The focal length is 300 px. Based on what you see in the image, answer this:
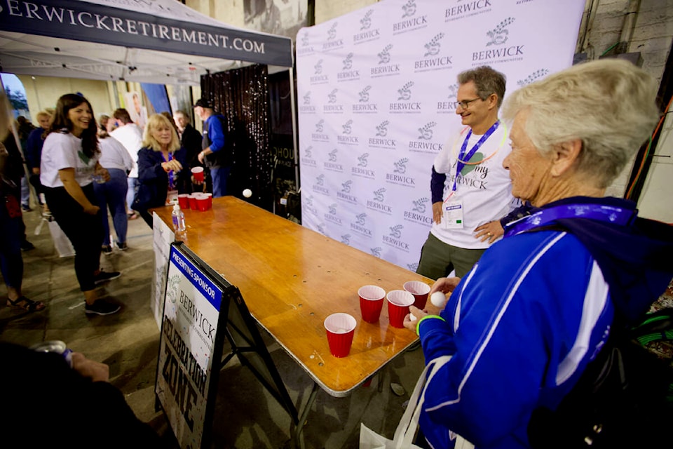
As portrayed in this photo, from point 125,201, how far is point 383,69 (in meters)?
3.65

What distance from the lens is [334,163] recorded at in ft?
12.4

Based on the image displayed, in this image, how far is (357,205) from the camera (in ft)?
11.9

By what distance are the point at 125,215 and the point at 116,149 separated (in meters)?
0.87

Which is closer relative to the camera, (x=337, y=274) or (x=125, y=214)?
(x=337, y=274)

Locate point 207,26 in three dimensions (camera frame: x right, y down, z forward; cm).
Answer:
(-126, -193, 289)

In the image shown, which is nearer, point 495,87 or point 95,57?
point 495,87

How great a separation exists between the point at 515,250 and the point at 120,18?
3354 mm

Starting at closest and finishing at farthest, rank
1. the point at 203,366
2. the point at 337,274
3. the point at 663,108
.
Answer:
1. the point at 203,366
2. the point at 337,274
3. the point at 663,108

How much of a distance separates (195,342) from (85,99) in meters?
2.30

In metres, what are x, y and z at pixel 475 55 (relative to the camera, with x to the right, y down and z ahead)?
(1.08, -1.31, 2.30)

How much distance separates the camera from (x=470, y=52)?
7.66 feet

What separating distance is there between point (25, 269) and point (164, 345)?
344cm

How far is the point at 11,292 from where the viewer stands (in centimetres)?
261

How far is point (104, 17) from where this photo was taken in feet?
7.90

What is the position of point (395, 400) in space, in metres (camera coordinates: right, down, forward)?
(0.37, 1.12, 1.89)

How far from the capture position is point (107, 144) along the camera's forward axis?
371 centimetres

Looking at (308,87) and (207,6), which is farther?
(207,6)

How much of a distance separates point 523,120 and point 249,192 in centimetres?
296

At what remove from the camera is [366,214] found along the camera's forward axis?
3531mm

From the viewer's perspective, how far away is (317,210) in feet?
13.9

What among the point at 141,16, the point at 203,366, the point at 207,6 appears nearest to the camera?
the point at 203,366

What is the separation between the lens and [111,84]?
1235 centimetres
